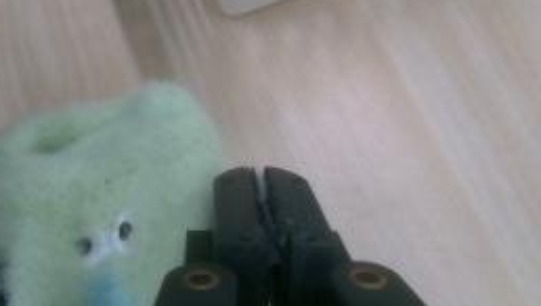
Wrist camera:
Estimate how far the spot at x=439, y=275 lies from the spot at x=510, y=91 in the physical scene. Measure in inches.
2.9 inches

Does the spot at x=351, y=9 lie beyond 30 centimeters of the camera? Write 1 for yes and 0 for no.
0

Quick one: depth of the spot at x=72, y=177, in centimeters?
9.6 centimeters

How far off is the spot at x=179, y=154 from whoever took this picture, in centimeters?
9.8 centimeters

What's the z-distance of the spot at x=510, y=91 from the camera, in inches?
7.1 inches

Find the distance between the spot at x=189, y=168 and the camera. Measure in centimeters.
9.8 centimeters

